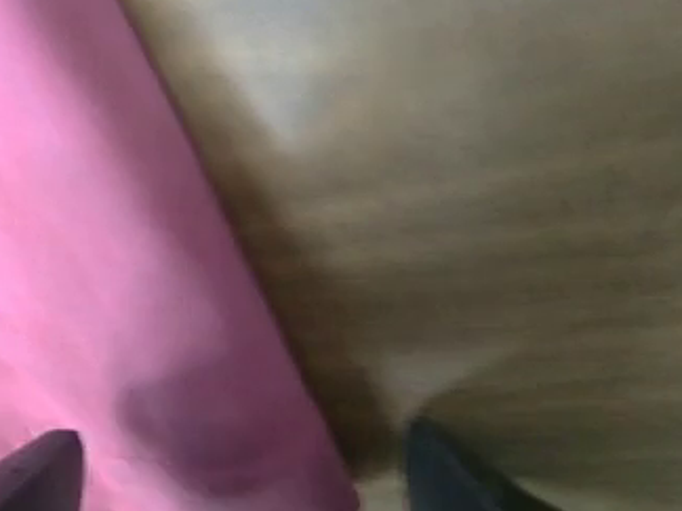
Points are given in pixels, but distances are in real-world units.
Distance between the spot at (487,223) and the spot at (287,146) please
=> Approx. 3.3 centimetres
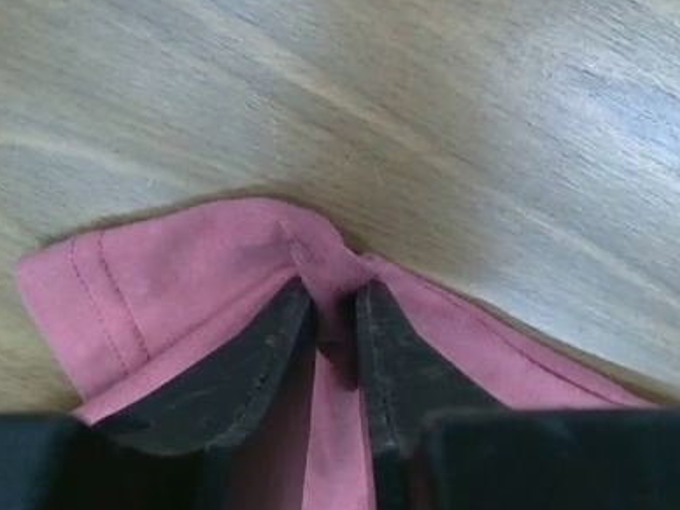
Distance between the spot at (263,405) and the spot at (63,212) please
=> Approx. 8.5 centimetres
